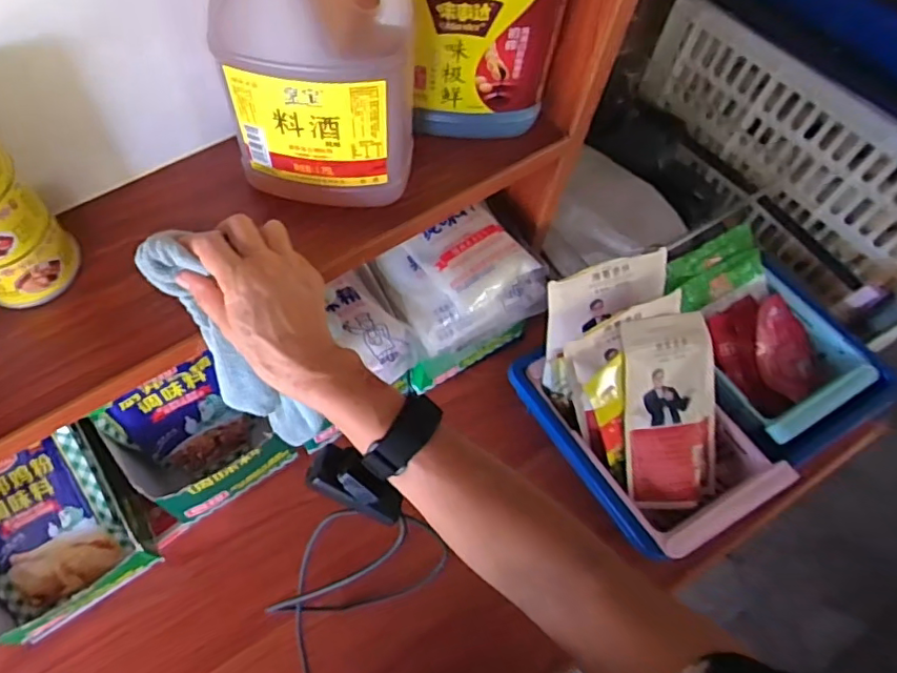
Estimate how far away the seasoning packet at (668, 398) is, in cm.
60.5
